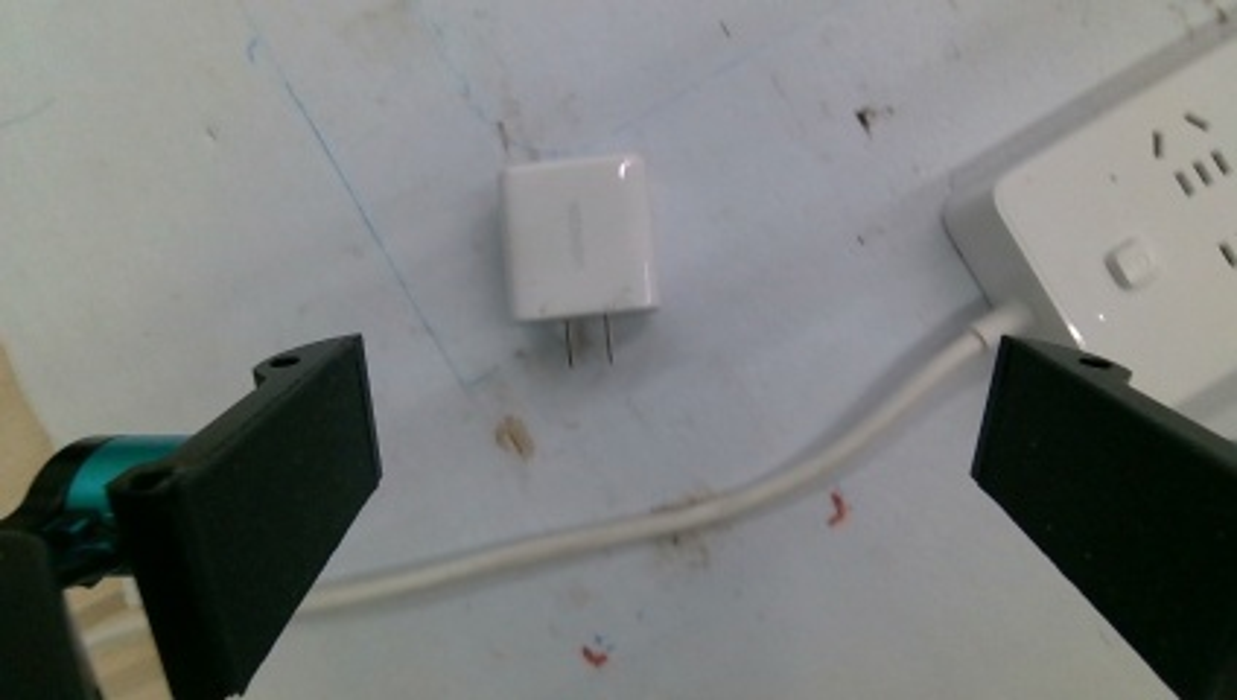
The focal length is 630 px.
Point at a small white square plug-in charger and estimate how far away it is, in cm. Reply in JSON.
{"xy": [579, 237], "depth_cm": 19.2}
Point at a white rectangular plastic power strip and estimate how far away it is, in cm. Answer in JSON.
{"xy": [1124, 237], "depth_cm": 18.9}
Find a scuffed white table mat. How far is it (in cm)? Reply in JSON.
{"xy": [205, 176], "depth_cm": 22.0}
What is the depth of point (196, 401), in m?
0.215
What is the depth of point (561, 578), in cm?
21.1
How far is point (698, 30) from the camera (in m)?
0.223
